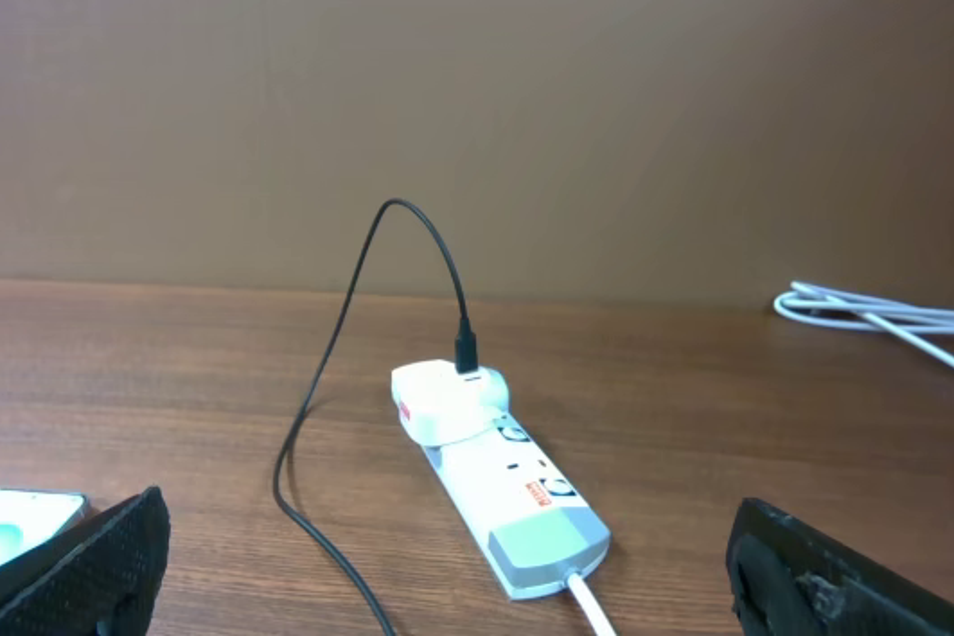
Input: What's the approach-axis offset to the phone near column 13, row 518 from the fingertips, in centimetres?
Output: roughly 17.3 cm
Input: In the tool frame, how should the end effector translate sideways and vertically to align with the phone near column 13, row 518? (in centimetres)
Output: left: 24.7 cm, down: 17.0 cm
